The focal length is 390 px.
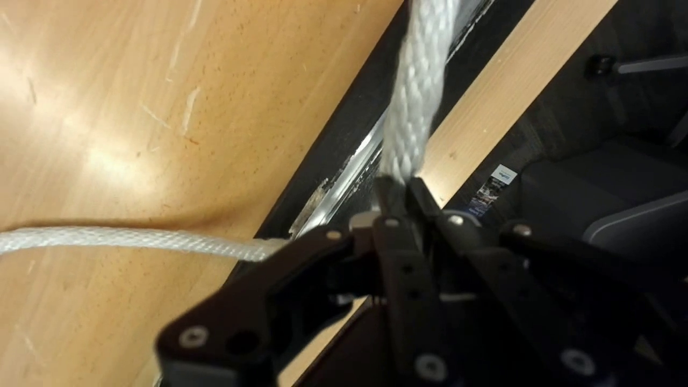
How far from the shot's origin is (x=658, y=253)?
1.049 metres

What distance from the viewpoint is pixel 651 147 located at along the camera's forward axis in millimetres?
1257

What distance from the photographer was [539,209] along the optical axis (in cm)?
133.7

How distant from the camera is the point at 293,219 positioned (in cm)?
30.1

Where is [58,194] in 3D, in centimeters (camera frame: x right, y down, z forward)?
(-23.9, 0.0, 32.7)

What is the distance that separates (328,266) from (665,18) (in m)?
1.584

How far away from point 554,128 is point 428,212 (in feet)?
4.650

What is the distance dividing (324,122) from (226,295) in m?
0.248

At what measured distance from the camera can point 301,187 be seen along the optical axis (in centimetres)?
29.1

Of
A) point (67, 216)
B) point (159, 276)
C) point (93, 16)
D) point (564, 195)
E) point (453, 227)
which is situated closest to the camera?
point (453, 227)

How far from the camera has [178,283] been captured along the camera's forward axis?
0.387 m

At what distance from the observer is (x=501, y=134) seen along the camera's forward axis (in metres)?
0.351

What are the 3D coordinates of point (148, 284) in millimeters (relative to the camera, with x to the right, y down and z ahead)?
(-191, 86, 383)

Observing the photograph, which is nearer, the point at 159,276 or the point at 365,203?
the point at 365,203

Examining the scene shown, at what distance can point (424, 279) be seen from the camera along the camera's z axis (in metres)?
0.091

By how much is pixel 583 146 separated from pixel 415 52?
59.12 inches

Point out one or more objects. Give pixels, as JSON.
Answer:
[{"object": "rope", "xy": [416, 90]}]

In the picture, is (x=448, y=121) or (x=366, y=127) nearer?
(x=366, y=127)
